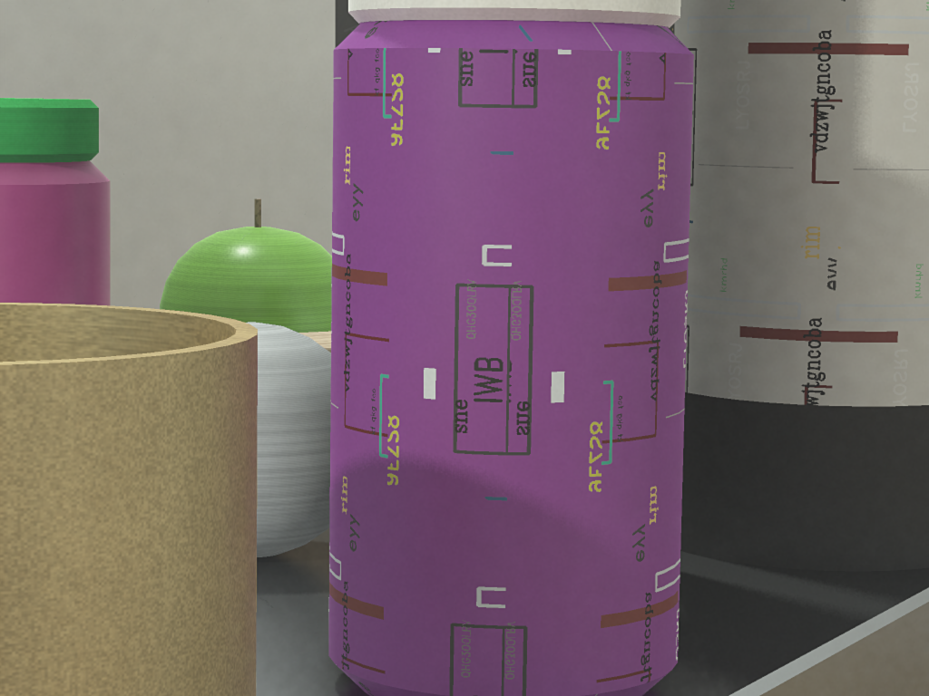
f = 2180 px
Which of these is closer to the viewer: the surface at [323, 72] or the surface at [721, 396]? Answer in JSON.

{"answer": "surface at [721, 396]"}

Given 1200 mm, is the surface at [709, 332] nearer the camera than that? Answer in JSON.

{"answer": true}

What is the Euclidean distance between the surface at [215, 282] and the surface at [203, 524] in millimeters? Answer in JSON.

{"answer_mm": 479}

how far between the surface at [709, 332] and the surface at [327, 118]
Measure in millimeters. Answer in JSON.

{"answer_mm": 3366}

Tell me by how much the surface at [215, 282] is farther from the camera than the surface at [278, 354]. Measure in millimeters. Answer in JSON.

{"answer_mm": 246}

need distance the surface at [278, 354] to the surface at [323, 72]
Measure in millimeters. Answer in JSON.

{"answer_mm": 3382}

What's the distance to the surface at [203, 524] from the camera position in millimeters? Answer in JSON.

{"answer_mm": 282}

